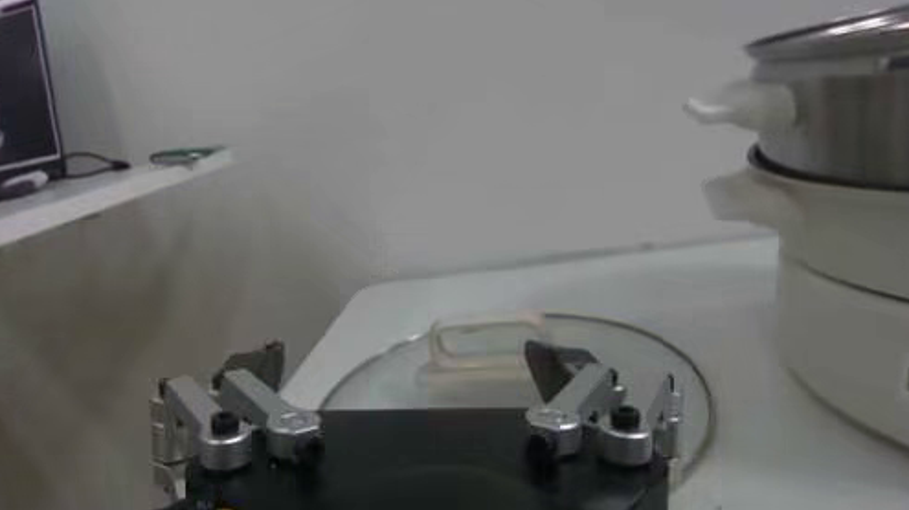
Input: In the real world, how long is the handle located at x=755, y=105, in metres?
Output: Approx. 0.057 metres.
